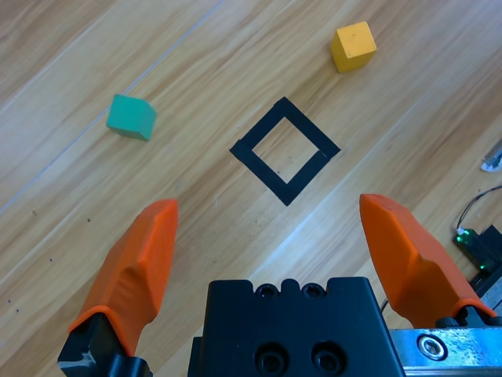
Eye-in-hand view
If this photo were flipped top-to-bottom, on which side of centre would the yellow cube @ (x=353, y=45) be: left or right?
Right.
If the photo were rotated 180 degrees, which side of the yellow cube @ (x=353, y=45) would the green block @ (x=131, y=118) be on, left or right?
Right.
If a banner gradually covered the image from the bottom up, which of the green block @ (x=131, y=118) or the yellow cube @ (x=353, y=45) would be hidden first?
The green block.
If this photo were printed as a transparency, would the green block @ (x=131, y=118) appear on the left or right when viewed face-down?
Right.
